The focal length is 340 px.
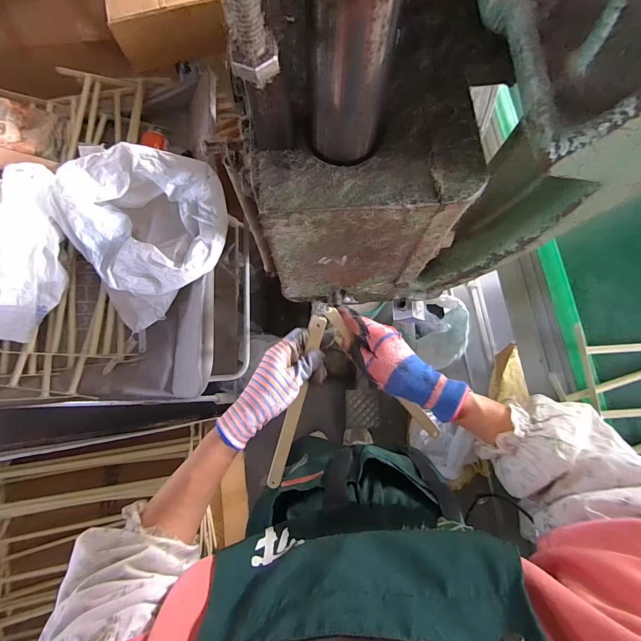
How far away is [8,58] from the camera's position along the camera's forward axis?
1002 mm

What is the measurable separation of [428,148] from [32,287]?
759 millimetres

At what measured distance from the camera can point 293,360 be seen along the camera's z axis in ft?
1.397

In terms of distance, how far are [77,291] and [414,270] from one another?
0.860m

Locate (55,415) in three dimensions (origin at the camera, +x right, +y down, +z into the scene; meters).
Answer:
(-1.545, 0.555, 1.992)

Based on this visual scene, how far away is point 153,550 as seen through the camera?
0.334 m

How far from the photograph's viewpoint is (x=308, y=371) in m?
0.425

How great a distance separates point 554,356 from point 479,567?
23.57 inches

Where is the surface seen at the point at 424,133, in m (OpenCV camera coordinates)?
(0.048, -0.085, 0.156)

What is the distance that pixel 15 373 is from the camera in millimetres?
732

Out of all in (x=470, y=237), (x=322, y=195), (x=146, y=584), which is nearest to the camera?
(x=322, y=195)

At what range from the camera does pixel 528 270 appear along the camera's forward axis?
76.5cm

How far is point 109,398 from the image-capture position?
0.730 m

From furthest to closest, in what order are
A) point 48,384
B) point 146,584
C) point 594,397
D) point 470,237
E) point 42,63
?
point 42,63
point 48,384
point 594,397
point 146,584
point 470,237

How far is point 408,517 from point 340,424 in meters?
1.110

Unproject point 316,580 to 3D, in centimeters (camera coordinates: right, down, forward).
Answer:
(-0.3, 19.9, 26.2)

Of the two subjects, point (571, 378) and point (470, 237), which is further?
point (571, 378)

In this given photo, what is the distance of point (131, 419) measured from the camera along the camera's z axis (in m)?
2.075

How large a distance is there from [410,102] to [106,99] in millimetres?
1028

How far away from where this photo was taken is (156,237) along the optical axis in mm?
678

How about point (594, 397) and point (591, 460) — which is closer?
point (591, 460)

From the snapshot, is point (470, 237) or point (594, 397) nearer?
point (470, 237)

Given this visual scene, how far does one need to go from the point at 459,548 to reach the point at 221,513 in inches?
46.32
